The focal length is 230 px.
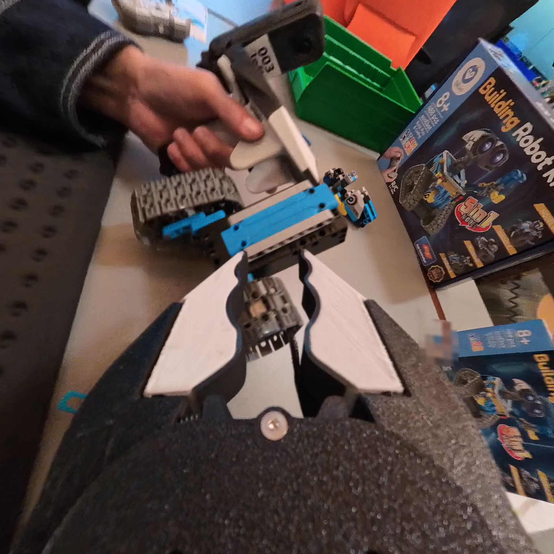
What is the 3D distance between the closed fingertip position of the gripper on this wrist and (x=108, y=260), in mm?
169

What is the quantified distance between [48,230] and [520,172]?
537mm

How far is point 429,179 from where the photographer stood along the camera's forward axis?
1.400 feet

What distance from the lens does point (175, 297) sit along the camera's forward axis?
0.756ft

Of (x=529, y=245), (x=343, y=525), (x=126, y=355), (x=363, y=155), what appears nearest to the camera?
(x=343, y=525)

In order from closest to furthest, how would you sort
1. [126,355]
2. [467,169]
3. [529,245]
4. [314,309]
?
1. [126,355]
2. [314,309]
3. [529,245]
4. [467,169]

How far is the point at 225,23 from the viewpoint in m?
0.49

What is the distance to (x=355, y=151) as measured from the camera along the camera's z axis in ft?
1.71

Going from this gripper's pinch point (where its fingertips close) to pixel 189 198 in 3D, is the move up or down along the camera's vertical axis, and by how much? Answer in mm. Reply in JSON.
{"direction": "up", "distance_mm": 47}

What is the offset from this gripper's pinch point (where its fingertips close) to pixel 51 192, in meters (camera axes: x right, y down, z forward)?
(-0.194, -0.058, 0.049)

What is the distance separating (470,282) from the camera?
0.51m

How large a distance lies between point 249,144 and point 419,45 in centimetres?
71.0

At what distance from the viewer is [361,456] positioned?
47 millimetres

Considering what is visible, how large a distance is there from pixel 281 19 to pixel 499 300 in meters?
2.09

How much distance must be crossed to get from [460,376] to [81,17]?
1.845 ft

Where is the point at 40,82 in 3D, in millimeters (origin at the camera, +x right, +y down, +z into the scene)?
(-189, -156, 186)

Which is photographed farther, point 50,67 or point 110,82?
point 110,82

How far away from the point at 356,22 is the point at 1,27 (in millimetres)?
616

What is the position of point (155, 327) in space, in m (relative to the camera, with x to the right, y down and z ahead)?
(-0.043, 0.018, 0.082)

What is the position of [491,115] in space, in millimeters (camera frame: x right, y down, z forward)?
(313, -235, 339)

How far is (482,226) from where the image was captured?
1.164 feet

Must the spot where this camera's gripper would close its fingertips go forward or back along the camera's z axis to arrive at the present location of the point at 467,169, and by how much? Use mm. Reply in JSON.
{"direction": "forward", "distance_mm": 218}

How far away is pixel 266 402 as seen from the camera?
0.23m

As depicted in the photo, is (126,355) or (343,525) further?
(126,355)

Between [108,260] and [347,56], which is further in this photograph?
[347,56]

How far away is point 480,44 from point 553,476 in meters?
0.57

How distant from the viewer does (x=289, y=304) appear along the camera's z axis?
16.6 centimetres
